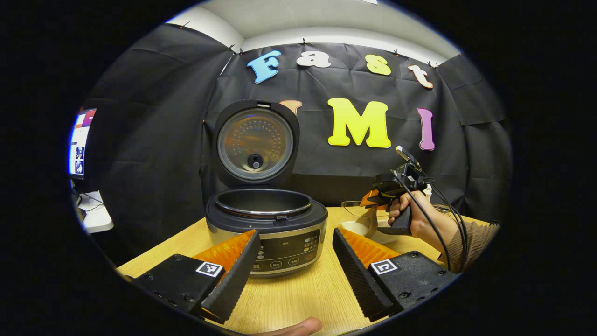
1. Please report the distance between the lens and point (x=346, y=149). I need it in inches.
I'd estimate 26.7 in.
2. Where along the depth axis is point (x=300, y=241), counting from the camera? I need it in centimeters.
About 17.4 cm from the camera.
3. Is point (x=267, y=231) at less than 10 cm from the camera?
no
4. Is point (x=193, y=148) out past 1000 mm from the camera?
no
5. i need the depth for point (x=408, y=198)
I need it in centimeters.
Somewhere near 21.5 cm.
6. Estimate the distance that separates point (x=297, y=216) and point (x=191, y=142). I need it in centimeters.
About 77.7 cm apart.
